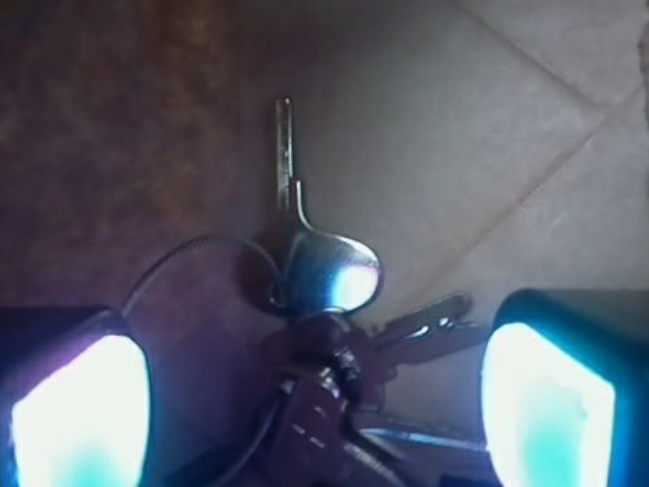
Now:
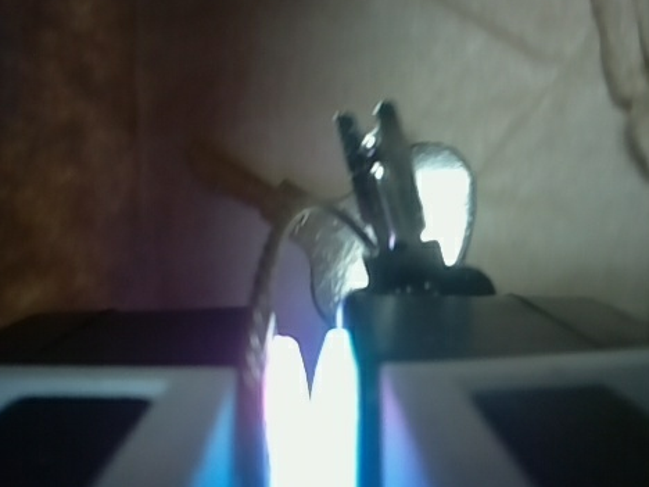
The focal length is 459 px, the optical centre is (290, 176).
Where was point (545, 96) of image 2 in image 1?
[589, 139]
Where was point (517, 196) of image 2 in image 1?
[553, 222]
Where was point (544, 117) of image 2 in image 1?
[585, 157]
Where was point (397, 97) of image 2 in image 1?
[459, 126]
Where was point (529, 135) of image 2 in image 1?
[570, 171]
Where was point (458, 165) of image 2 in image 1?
moved
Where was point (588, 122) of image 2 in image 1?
[623, 166]
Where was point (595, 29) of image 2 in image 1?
[641, 84]
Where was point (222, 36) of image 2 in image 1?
[313, 56]
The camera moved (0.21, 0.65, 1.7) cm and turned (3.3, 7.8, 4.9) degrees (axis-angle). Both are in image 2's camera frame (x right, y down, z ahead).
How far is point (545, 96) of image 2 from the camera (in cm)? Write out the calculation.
Match in image 1: (589, 139)
Lens distortion: too large to triangulate
Depth by eye ~ 6.9 cm
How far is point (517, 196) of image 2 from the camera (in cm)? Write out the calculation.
Match in image 1: (553, 222)
Lens distortion: too large to triangulate
Depth by eye ~ 6.9 cm
